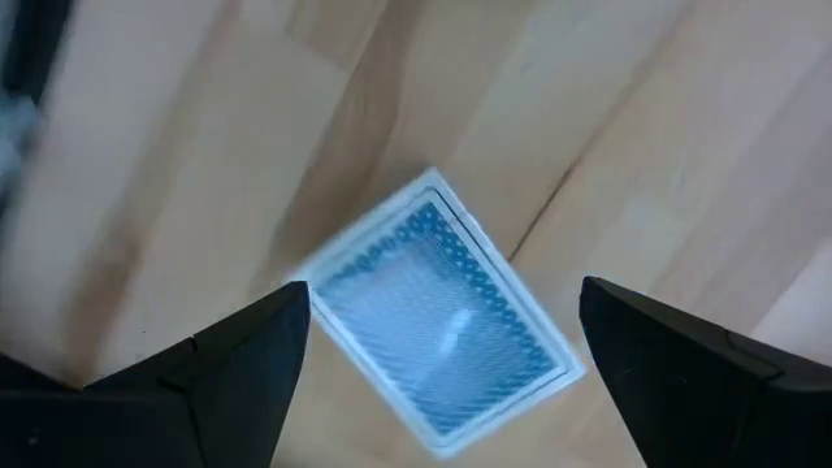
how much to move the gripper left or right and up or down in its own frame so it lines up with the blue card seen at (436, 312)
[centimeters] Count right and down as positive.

(-0.3, 2.4)

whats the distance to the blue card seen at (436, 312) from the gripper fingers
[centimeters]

4.2

